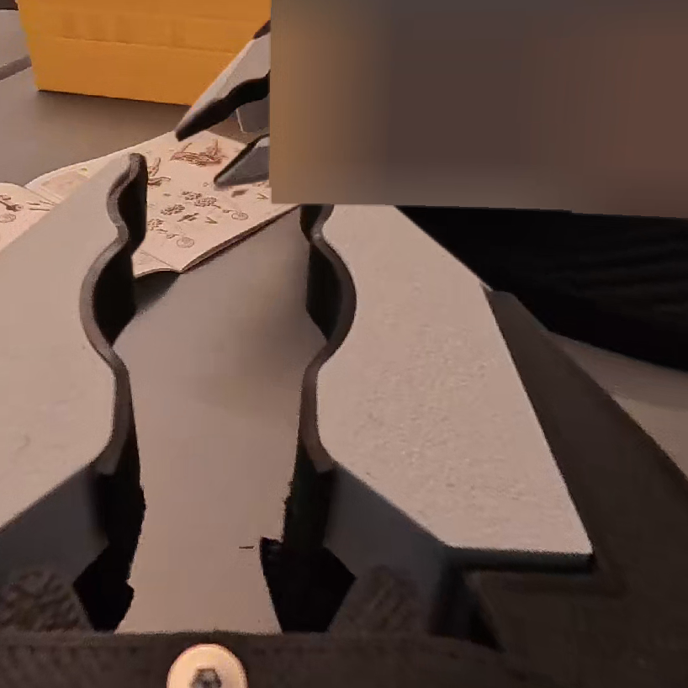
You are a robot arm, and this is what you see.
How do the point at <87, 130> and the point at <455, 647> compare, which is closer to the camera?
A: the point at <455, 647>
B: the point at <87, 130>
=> A
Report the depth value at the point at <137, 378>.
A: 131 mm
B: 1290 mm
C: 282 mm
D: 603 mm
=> C
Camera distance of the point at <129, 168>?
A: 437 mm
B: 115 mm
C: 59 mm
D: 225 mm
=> B
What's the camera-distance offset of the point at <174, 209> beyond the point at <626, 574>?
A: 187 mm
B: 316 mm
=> B
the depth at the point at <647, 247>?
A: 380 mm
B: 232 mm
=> A
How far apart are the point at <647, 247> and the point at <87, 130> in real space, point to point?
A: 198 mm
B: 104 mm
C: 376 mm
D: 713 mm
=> C
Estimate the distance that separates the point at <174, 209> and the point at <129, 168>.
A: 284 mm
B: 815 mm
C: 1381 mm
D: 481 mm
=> A
